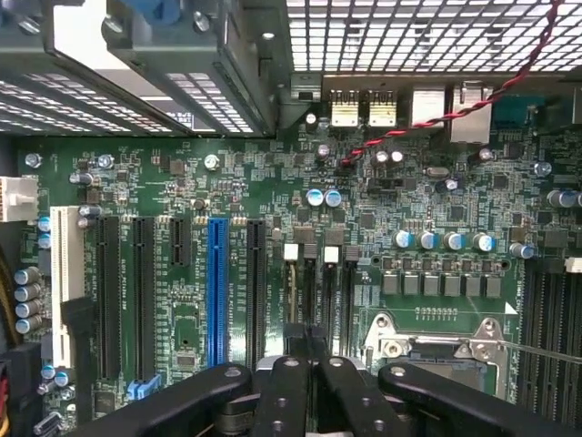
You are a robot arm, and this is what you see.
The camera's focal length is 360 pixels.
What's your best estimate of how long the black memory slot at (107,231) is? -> 0.09m
